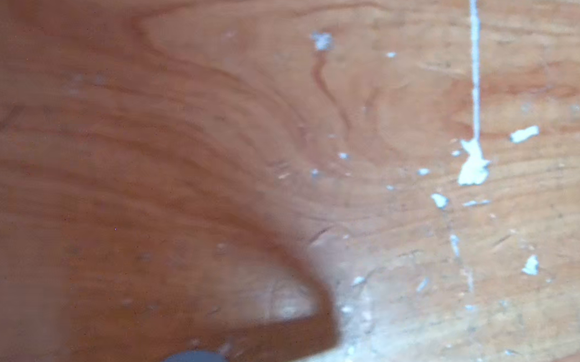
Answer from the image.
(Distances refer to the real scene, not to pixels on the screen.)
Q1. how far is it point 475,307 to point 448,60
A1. About 2.9 inches.

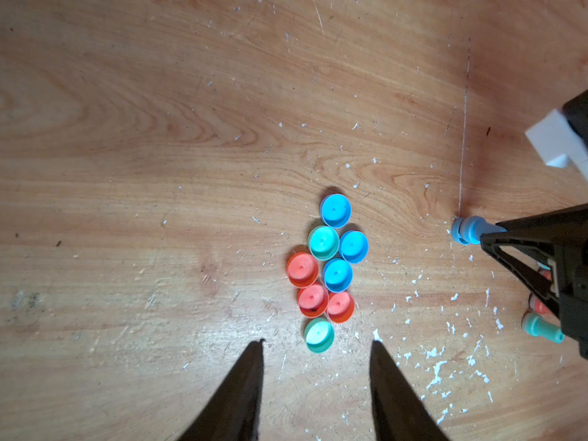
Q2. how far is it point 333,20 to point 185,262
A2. About 8.1 inches.

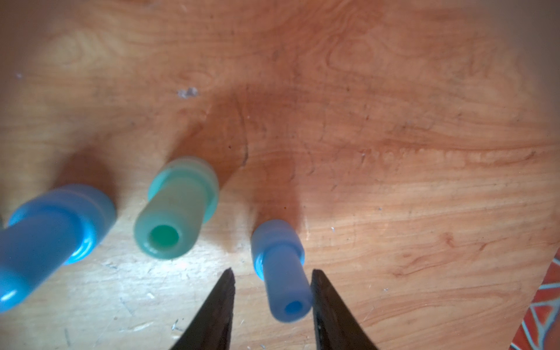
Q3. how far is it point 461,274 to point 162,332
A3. About 8.7 inches.

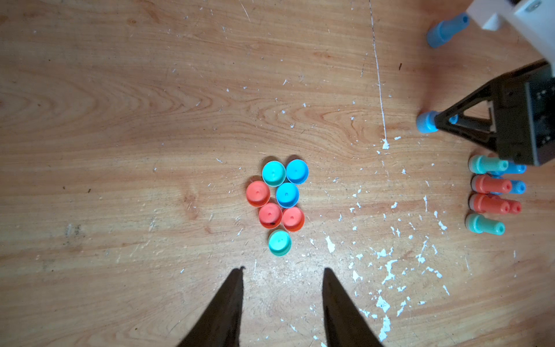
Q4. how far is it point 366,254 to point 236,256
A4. About 6.4 inches.

